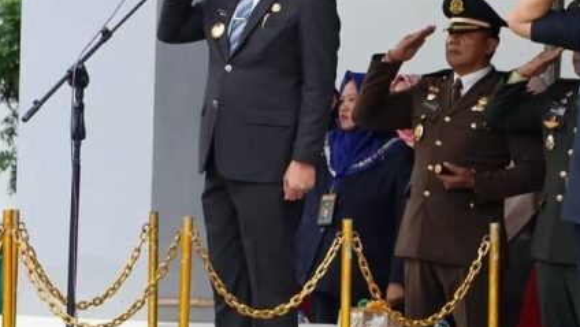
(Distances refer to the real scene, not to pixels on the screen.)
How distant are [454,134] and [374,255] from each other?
253 cm

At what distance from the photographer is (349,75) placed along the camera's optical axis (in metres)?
22.1

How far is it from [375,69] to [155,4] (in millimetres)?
2911

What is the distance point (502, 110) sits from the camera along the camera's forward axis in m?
19.0

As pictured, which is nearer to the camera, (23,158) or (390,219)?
(23,158)

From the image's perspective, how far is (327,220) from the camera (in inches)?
843

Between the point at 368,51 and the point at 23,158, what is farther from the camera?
the point at 368,51

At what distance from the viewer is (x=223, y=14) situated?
15559 millimetres

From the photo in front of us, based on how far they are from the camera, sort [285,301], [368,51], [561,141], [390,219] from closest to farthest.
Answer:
1. [285,301]
2. [561,141]
3. [390,219]
4. [368,51]

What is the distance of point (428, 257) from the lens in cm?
1918

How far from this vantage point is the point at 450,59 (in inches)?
774

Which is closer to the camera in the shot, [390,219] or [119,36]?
[119,36]

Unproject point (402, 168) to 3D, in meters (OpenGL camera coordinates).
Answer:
(0.54, -0.03, -21.57)

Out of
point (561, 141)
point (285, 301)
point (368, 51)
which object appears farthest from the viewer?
point (368, 51)

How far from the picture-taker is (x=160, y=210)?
1726cm

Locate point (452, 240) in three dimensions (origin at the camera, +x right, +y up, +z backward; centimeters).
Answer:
(69, -32, -1912)

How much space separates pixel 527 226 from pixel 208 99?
20.1 feet

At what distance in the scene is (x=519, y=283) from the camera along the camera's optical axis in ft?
70.6

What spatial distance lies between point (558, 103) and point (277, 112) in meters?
3.16

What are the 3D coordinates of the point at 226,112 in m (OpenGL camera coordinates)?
(-0.22, 0.17, -15.27)

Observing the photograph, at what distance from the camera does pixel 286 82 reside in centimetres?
1522

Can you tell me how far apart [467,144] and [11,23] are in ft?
78.2

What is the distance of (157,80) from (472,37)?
258cm
